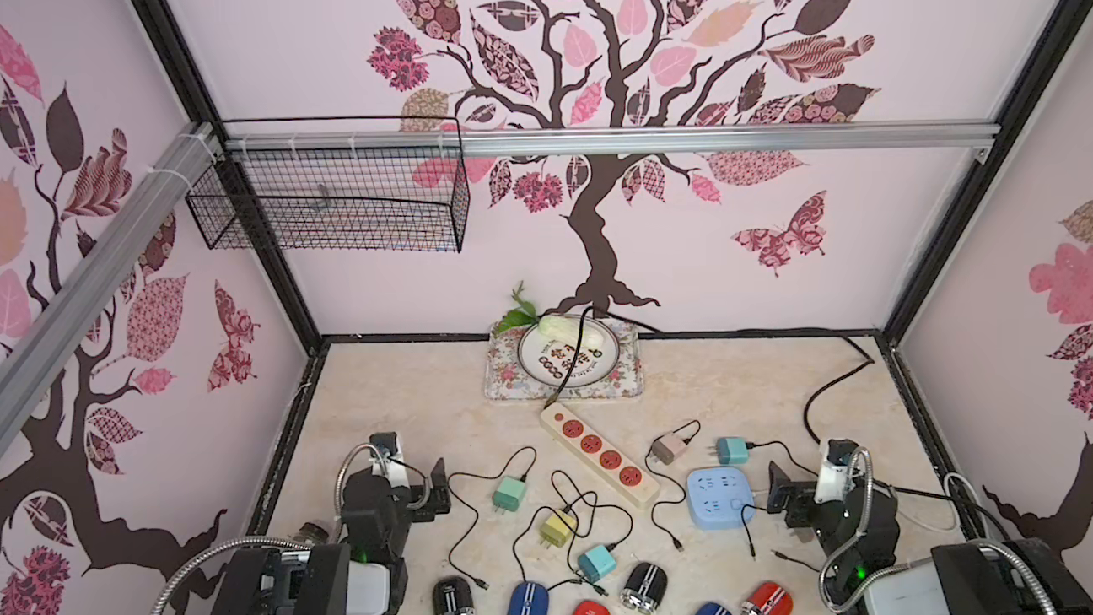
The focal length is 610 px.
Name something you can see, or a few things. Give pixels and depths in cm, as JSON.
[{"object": "green leaf sprig", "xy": [525, 315], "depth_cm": 121.1}, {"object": "thin black strip cable", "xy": [643, 331], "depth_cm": 125.2}, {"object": "black wire basket", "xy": [317, 185], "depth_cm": 95.6}, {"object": "floral rectangular tray", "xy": [505, 378], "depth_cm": 115.9}]
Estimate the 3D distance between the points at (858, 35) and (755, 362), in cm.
55.5
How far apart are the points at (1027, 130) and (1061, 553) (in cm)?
62.3
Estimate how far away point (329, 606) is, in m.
0.491
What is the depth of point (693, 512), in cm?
96.1
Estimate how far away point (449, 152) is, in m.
0.929
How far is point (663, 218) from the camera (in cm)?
108.5
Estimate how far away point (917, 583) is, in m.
0.608
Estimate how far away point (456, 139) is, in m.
0.913
